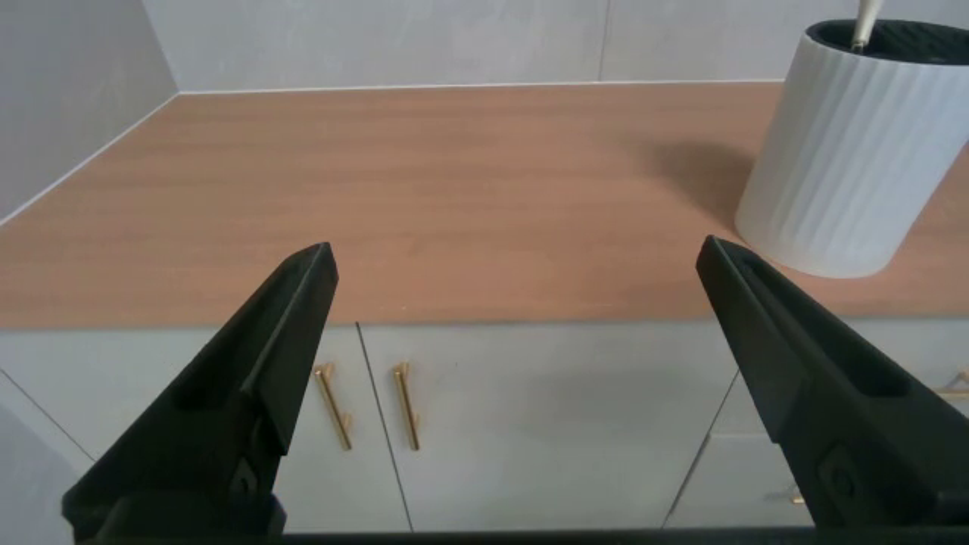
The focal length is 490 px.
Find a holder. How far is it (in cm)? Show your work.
Location: (856, 144)
Opposite edges: (775, 111), (945, 173)
Size in pixels = sqrt((945 - 775)^2 + (173 - 111)^2) = 181 px
True size ≈ 14.1 cm
Distance = focal length * true size / size in pixels = 490 * 14.1 / 181 = 38.2 cm
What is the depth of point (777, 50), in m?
0.857
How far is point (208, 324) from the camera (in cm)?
41.9
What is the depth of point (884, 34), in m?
0.423
